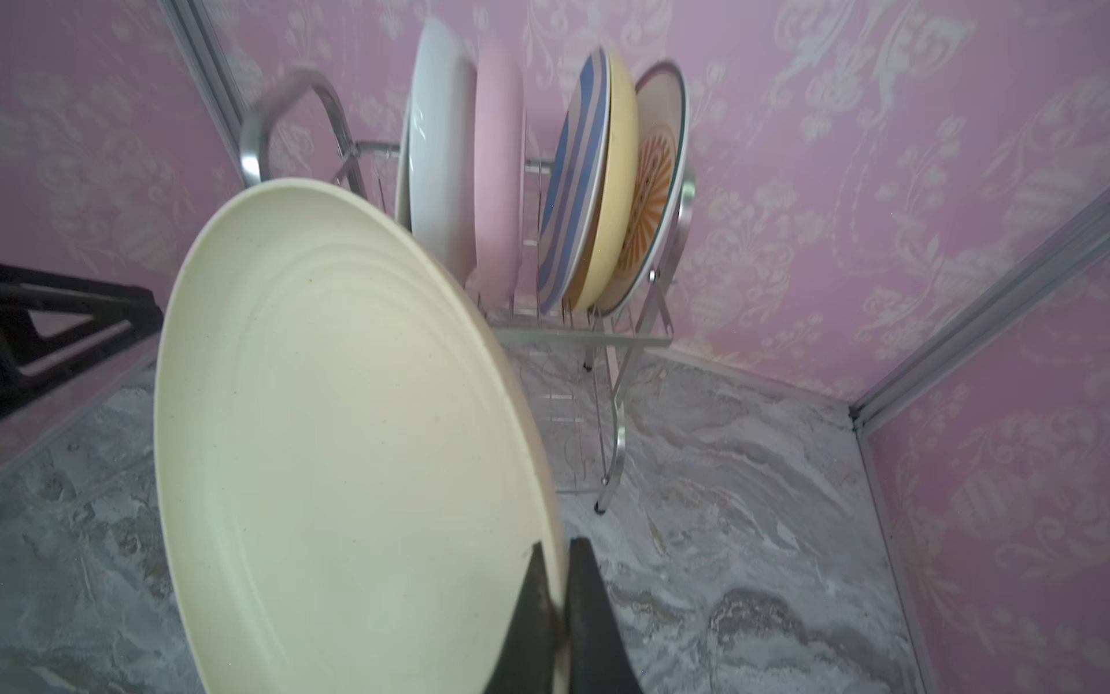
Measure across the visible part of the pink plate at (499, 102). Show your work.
Physical size ≈ 3.1 cm
Edges: (475, 174), (523, 175)
Size in the image = √((523 - 475)² + (175 - 174)²) = 48 px
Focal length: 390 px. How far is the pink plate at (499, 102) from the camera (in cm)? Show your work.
Depth = focal length · physical size / size in the image = 390 · 3.1 / 48 = 25.2 cm
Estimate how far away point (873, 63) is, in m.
0.413
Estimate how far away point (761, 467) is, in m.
0.611
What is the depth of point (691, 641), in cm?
45.3
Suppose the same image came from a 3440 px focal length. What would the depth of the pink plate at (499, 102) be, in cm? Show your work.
Depth = focal length · physical size / size in the image = 3440 · 3.1 / 48 = 222.2 cm
